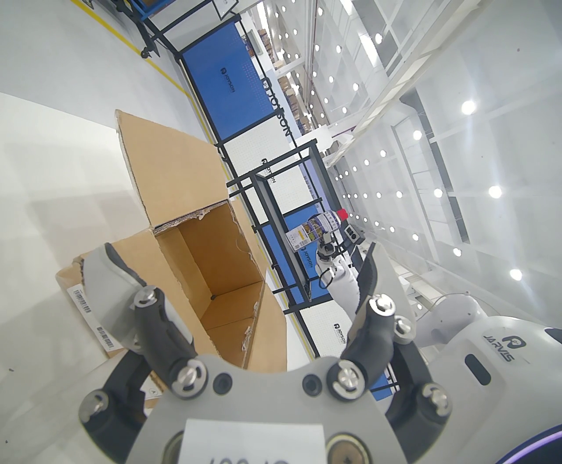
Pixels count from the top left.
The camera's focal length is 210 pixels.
closest between pixel [40, 186] and pixel [158, 104] = pixel [40, 186]
est. distance pixel [178, 120] to pixel [46, 179] (m) = 2.62
depth to pixel [328, 343] (m) = 3.22
camera-to-pixel [52, 181] distance (m) = 0.29
